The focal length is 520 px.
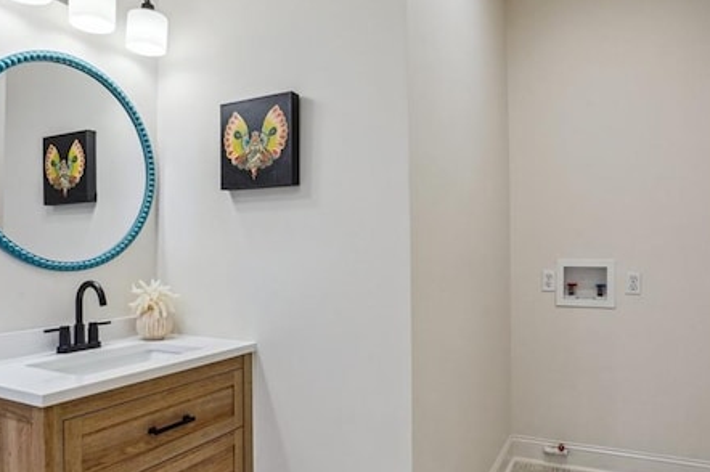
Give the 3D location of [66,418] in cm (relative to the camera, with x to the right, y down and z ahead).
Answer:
(-68, 43, 120)

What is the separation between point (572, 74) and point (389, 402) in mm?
2150

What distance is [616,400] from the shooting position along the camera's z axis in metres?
2.73

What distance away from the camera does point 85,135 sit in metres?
1.82

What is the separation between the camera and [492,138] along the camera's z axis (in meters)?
2.64

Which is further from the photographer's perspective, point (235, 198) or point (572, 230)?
point (572, 230)

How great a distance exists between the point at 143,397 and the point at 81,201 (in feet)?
2.58

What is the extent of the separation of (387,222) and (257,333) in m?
0.63

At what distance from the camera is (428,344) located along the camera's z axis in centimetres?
170

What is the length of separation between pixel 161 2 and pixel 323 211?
3.86 feet

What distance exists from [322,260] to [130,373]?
662mm

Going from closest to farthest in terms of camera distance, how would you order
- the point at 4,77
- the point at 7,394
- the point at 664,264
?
the point at 7,394
the point at 4,77
the point at 664,264

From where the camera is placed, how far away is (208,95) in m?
1.97

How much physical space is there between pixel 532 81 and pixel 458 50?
1011mm

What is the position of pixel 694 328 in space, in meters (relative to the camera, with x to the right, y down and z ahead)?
(1.66, 0.45, 2.59)

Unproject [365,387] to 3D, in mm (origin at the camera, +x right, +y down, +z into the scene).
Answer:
(32, 477, 1627)

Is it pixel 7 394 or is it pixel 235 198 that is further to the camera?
pixel 235 198

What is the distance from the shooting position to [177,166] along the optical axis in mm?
2043

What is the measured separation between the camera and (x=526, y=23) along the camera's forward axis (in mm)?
2974

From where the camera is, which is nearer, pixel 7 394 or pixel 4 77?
pixel 7 394

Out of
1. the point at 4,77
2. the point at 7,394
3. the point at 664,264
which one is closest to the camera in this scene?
the point at 7,394

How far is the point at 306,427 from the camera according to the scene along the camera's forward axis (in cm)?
173

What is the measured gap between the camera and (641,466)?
264 centimetres
